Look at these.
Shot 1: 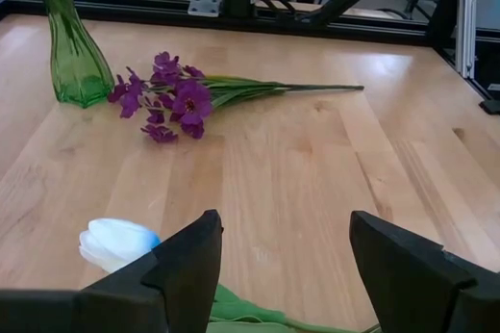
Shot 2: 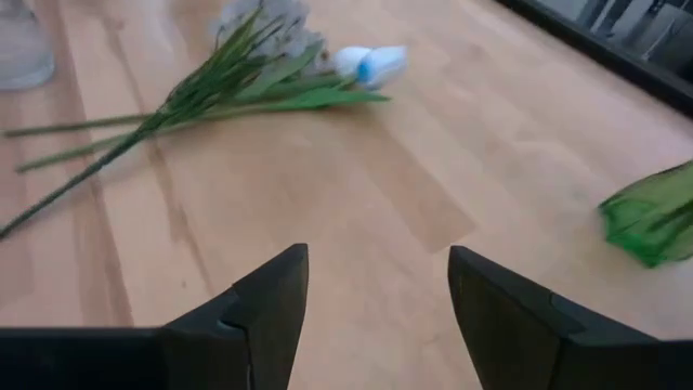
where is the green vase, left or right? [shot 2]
right
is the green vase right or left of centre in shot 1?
left
